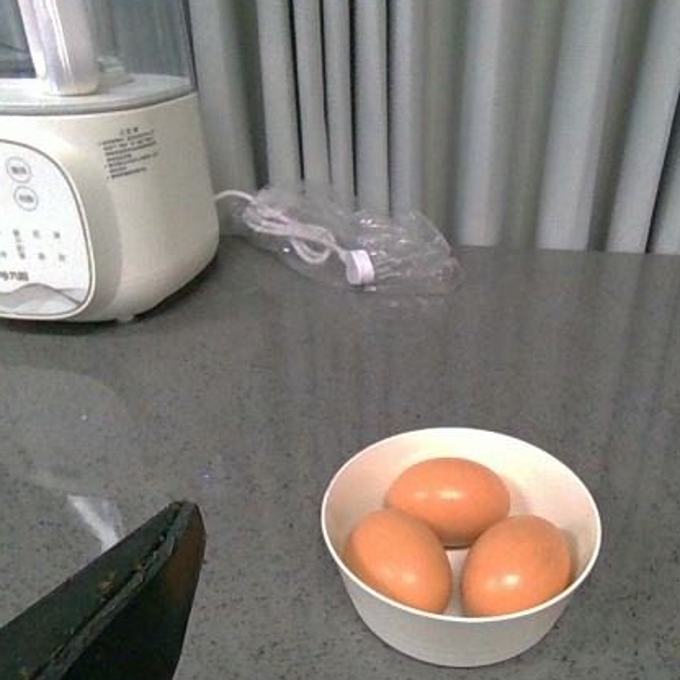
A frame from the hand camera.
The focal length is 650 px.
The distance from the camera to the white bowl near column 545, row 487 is 12 in.
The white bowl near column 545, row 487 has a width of 5 in.
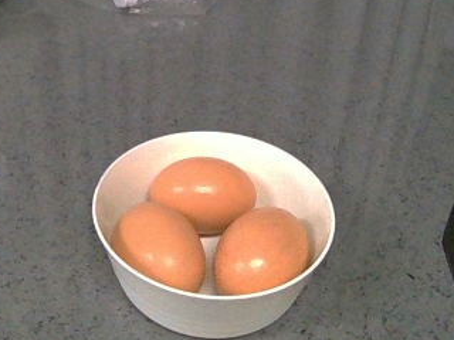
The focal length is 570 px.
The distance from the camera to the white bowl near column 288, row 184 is 12 in.
